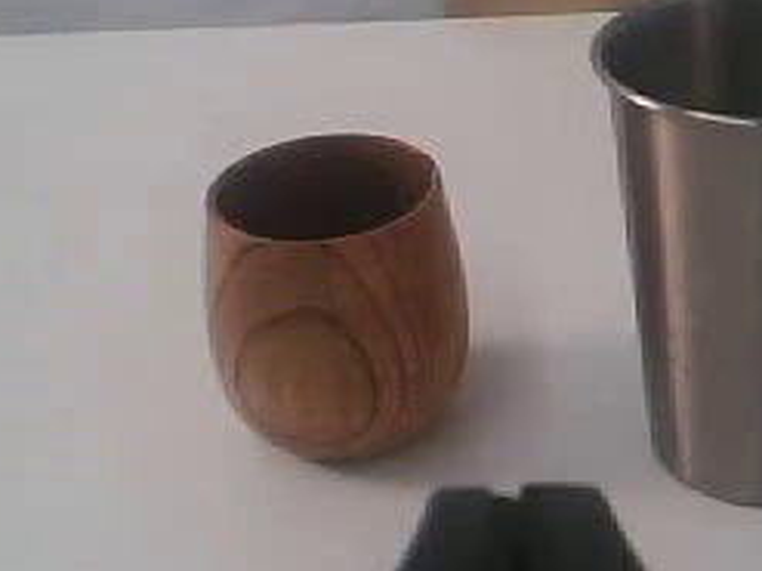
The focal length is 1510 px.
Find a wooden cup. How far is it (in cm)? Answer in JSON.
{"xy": [331, 291], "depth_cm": 38.1}
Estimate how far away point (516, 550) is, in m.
0.10
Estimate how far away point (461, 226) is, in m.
0.54
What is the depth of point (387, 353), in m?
0.39
